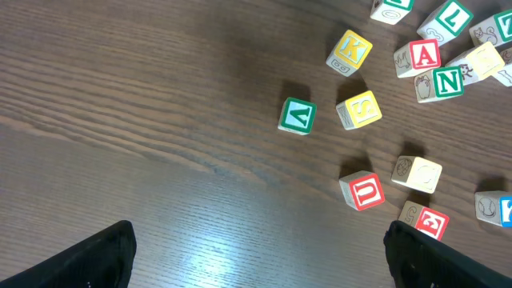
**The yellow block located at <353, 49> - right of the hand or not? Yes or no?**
Yes.

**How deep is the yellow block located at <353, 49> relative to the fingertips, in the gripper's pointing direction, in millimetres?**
About 204 mm.

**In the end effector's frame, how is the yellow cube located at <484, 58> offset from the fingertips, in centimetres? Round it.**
Right 23 cm, up 4 cm, forward 20 cm.

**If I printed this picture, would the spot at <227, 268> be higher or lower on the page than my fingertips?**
Lower.

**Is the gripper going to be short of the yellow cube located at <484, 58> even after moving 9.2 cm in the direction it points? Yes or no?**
Yes.

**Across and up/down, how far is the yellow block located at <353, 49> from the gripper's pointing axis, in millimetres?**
Right 95 mm, up 44 mm.

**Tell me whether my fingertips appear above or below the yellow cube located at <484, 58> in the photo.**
Below.

